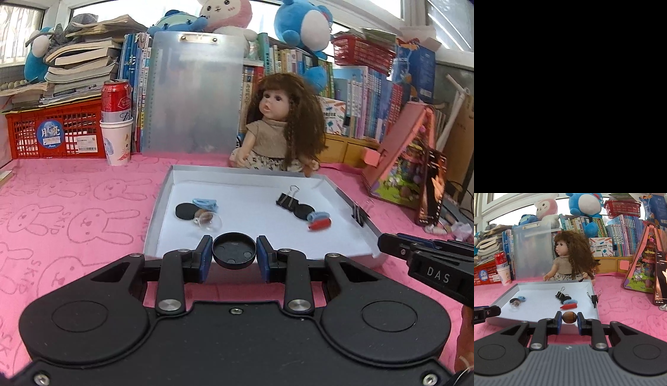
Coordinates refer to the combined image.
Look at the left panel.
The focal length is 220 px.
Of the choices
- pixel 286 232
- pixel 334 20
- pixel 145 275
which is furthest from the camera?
pixel 334 20

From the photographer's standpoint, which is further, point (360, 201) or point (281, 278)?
point (360, 201)

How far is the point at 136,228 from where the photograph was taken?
0.263 meters

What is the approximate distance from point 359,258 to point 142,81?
53.2cm

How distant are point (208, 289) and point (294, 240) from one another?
0.138 m

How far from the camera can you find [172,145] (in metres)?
0.494

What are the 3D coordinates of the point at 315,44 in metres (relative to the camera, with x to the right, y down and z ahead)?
(0.227, -0.410, 0.508)

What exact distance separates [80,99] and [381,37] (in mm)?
772

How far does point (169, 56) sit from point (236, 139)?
25.8cm

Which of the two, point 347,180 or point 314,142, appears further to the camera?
point 347,180

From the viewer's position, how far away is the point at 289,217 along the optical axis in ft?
1.084

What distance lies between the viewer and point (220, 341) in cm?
4.6

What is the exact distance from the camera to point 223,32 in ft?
1.582

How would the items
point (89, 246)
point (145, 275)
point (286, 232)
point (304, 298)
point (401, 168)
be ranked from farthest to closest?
point (401, 168), point (286, 232), point (89, 246), point (145, 275), point (304, 298)

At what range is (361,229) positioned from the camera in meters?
0.300

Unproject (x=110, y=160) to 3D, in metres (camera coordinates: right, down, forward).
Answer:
(-0.274, -0.058, 0.425)

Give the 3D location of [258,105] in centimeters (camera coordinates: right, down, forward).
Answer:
(4.7, -17.2, 44.6)

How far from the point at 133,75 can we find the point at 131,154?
0.622 feet

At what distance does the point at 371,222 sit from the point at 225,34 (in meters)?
0.546

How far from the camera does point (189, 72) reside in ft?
1.503

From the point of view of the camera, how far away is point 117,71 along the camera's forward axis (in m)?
0.410

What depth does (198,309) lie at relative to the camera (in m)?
0.058

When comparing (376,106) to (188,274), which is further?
(376,106)
